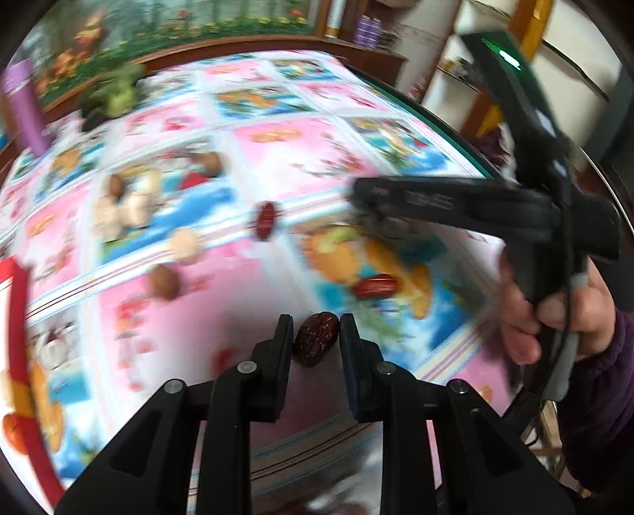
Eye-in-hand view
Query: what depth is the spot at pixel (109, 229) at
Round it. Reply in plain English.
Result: Depth: 13 centimeters.
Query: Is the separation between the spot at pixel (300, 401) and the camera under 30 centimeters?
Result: yes
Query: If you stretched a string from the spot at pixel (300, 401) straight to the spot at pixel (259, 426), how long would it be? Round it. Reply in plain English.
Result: Looks like 3 centimeters.
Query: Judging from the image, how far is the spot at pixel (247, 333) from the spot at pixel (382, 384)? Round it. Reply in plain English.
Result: Straight line: 8 centimeters.
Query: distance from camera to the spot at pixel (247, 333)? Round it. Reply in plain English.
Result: The spot at pixel (247, 333) sits about 13 centimeters away.
